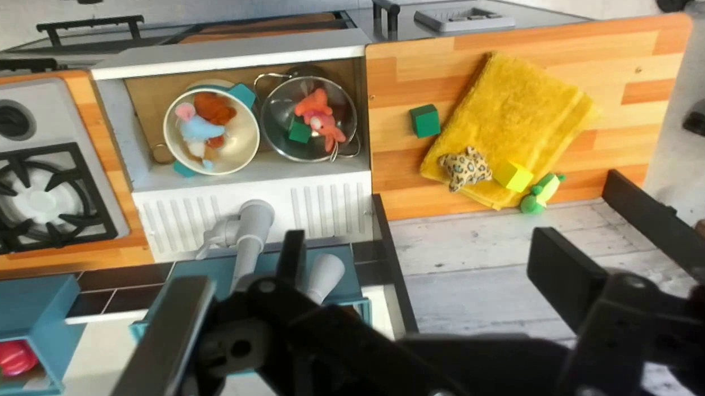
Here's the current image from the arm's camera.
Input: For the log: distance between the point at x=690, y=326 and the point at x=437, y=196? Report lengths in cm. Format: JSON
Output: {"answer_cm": 48.5}
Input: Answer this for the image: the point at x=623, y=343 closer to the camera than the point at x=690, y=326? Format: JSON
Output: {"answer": true}
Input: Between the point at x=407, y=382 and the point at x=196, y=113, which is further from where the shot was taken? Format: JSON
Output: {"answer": "point at x=196, y=113"}
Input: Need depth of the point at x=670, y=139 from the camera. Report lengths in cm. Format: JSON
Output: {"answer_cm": 120.3}
